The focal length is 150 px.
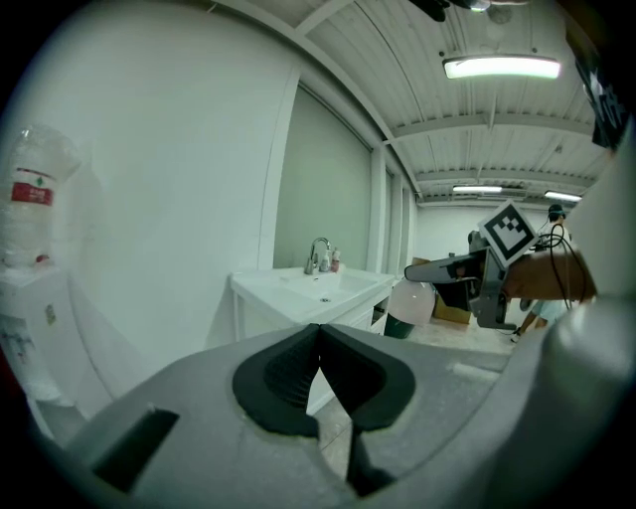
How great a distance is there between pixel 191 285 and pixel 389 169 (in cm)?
328.9

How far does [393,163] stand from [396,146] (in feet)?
1.135

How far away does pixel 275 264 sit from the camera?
1042 millimetres

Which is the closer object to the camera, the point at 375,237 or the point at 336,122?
the point at 336,122

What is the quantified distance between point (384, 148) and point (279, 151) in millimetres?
2016

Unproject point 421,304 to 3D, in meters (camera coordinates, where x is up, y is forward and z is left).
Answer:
(-0.078, 0.192, -0.154)

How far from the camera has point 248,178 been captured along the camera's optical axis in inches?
27.77

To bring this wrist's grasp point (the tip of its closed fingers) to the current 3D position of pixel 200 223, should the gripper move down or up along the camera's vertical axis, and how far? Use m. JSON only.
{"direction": "up", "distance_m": 0.189}

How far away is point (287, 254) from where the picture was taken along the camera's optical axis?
3.632ft

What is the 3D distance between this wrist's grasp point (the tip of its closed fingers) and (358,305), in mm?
615

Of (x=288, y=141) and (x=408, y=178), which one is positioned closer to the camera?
(x=288, y=141)

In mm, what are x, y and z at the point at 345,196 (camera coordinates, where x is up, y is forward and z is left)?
(621, 1572, -292)

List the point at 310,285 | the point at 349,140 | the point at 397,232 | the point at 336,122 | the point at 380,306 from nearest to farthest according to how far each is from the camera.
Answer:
1. the point at 310,285
2. the point at 380,306
3. the point at 336,122
4. the point at 349,140
5. the point at 397,232

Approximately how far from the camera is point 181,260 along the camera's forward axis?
0.530m

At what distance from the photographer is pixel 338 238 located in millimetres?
1540

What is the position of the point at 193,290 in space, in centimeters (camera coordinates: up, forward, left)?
(-17.9, 57.6, 59.1)

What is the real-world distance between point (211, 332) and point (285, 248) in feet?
2.365

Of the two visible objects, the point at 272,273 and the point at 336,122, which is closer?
the point at 272,273

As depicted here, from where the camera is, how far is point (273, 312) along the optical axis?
1.379 ft

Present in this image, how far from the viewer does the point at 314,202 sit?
1.257 metres

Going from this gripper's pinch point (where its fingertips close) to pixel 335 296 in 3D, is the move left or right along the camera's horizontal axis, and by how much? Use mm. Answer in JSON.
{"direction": "right", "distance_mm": 108}

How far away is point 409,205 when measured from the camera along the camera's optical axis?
3.116 m

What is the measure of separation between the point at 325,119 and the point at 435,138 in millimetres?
1967

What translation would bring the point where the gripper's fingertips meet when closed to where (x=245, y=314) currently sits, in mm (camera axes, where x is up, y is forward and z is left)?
(-243, 540, 357)

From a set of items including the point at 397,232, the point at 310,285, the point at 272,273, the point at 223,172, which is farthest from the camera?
the point at 397,232

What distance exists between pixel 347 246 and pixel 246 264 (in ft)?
3.813

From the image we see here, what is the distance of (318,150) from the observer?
123.0cm
